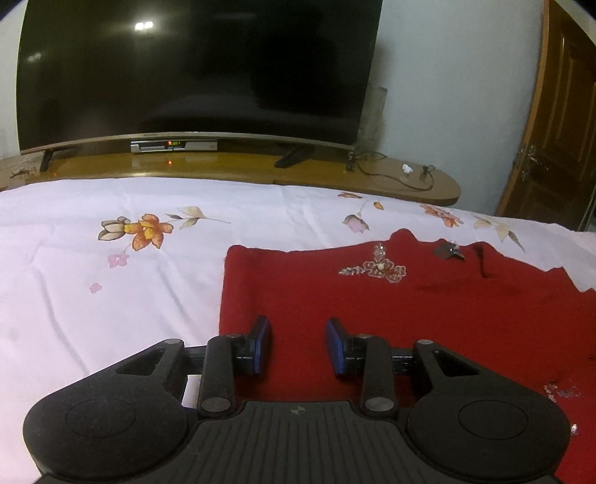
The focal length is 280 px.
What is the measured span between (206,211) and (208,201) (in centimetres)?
2.4

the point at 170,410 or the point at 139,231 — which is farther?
the point at 139,231

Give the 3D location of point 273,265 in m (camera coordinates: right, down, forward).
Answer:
(-0.019, 0.006, 0.199)

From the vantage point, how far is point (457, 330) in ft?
0.552

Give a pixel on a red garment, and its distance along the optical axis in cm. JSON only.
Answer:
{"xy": [373, 305], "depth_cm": 18.1}

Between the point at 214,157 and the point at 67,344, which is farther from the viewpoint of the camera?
the point at 214,157

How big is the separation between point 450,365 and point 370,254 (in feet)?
0.535

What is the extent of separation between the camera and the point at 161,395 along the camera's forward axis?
58 mm

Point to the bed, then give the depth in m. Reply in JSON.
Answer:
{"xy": [93, 279], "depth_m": 0.157}

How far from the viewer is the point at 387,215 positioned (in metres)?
0.328

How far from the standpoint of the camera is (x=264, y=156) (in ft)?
2.387

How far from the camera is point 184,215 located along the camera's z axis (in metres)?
0.246

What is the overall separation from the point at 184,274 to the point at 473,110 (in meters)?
1.305

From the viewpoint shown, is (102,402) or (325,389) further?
(325,389)

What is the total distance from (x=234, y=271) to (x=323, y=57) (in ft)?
2.234

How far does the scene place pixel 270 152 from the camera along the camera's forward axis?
2.496 feet

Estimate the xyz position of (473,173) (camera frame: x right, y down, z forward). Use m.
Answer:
(0.822, -0.396, 1.116)

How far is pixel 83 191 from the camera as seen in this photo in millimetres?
254

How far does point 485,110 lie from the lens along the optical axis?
0.934m
